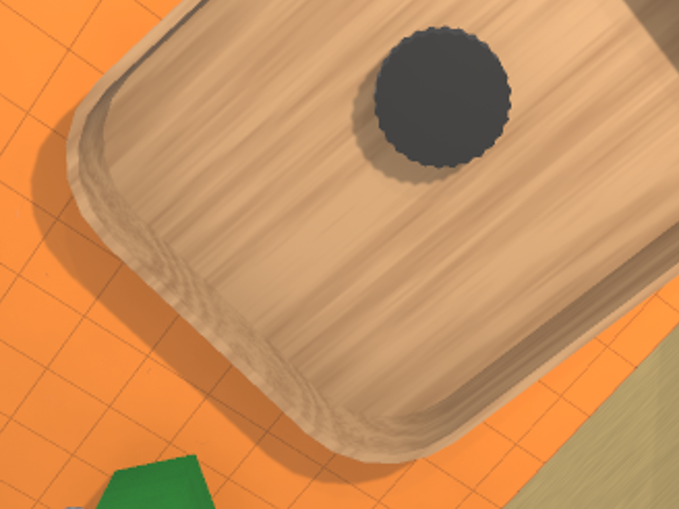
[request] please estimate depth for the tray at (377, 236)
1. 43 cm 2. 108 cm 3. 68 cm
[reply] 1
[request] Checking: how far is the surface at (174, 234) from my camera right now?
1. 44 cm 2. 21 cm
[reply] 1
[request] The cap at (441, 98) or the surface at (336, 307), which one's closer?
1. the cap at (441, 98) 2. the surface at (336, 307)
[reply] 1
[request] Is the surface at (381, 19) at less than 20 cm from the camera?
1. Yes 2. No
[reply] 2
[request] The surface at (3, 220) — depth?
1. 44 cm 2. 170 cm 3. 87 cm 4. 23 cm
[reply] 1
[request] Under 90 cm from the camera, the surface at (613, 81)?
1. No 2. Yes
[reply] 2
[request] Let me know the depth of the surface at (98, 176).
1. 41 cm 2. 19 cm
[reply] 1
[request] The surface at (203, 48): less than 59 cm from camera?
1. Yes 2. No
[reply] 1
